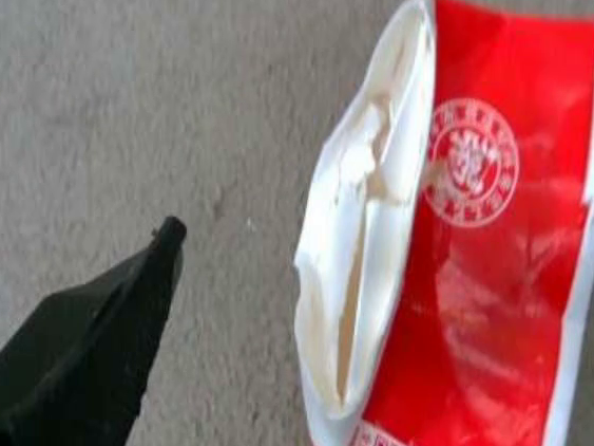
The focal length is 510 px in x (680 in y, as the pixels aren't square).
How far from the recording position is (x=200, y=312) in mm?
201

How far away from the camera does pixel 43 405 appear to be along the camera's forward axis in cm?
8.0

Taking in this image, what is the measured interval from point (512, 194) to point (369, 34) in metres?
0.081

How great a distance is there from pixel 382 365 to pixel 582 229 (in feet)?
0.223

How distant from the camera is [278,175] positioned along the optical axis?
0.204 m

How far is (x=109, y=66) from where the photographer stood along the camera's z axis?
0.237 metres

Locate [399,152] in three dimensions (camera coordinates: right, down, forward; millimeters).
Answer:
(27, -14, 135)

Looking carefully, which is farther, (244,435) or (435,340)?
(244,435)

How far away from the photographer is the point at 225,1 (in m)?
0.228

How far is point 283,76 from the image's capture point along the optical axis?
21.3cm

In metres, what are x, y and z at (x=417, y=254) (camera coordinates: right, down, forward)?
(0.037, 0.007, 0.155)

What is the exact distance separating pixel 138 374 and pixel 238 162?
11.2 centimetres

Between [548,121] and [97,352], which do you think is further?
[548,121]

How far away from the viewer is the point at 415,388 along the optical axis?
153mm

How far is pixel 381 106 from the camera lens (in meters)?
0.143

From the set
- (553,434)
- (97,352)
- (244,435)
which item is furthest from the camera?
(244,435)

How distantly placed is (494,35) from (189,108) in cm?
12.2
